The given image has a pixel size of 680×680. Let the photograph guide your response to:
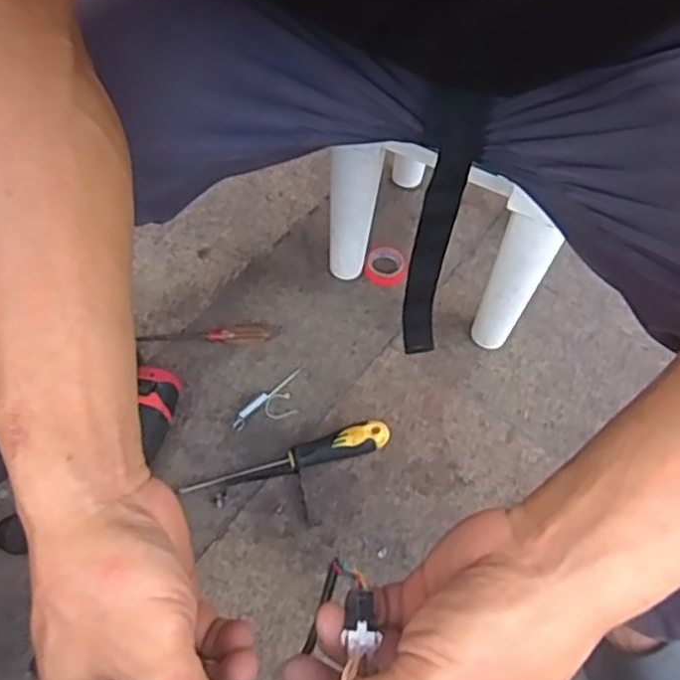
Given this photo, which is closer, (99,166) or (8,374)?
(8,374)

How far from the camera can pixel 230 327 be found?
2.642 feet

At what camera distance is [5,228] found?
0.27 metres

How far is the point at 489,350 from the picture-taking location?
82.8 cm

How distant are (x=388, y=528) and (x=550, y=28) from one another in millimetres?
526

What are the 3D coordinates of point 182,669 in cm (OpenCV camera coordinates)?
(-5.5, 11.4, 24.1)

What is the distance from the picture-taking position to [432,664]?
0.779ft

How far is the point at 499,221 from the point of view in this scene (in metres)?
0.91

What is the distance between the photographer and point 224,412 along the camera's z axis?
0.76m

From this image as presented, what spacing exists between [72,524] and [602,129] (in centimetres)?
38.0

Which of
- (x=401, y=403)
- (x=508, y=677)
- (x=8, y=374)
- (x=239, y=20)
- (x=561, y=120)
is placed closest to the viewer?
(x=508, y=677)

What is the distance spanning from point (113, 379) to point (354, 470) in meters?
0.48

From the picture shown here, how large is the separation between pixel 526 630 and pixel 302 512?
0.49m

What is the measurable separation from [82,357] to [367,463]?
506 mm

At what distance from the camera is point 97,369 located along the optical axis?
0.910ft

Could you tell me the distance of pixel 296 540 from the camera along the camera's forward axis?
696 millimetres

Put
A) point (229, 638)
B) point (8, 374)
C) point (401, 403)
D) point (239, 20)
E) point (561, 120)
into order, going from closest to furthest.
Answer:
point (8, 374)
point (229, 638)
point (239, 20)
point (561, 120)
point (401, 403)

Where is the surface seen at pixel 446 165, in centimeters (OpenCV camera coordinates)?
(7.9, -13.2, 51.0)

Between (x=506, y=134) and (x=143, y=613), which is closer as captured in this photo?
(x=143, y=613)

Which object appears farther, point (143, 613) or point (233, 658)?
point (233, 658)

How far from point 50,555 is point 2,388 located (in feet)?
0.21

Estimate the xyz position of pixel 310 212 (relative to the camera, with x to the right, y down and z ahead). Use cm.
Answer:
(-4.1, -17.5, 92.0)

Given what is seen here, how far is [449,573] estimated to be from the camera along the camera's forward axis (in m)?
0.28
